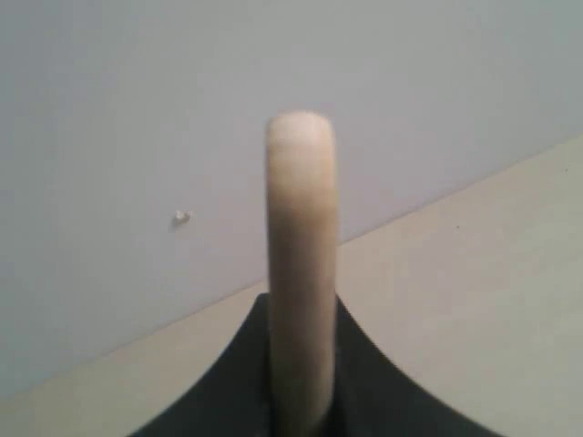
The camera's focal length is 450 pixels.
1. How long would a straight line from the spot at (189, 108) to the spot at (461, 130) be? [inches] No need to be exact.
11 inches
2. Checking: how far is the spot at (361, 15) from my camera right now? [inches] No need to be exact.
17 inches
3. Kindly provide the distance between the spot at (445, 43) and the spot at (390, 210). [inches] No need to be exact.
7 inches
